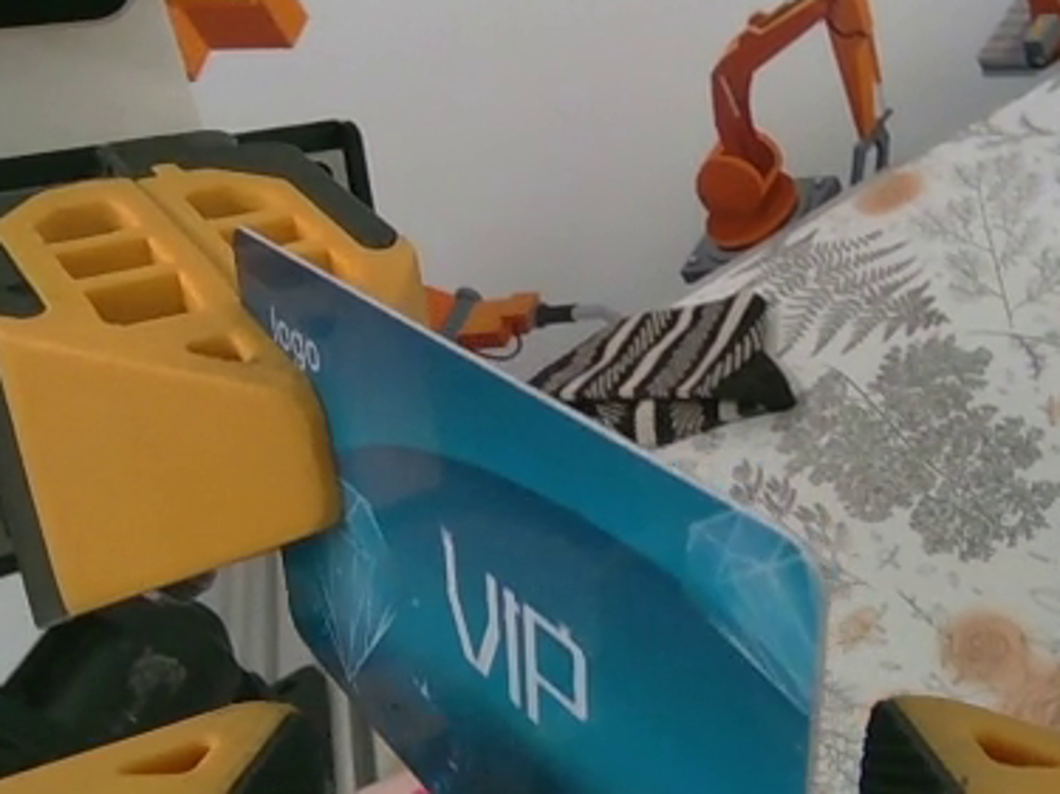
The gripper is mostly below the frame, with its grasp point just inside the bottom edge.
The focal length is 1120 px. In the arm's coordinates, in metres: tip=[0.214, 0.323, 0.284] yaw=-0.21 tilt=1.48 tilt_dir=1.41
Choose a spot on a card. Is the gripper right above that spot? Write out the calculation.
Card: pixel (527, 665)
Where the gripper would land: (592, 756)
Error right in the picture ≈ -0.002 m
Error up in the picture ≈ 0.003 m
Picture right, in the arm's axes = (cos(yaw), sin(yaw)) = (cos(-0.21), sin(-0.21)) = (0.978, -0.208)
Picture up, in the arm's axes = (-sin(yaw), cos(yaw)) = (0.208, 0.978)
Move = error right × picture right + error up × picture up = -0.002 × (0.978, -0.208) + 0.003 × (0.208, 0.978) = (-0.001, 0.003) m
New position = tip + move = (0.214, 0.323) + (-0.001, 0.003) = (0.213, 0.326) m
Length of the move = √((-0.001)² + 0.003²) = 0.003 m
Lined up (within 0.02 m)? 0.003 < 0.02, so yes
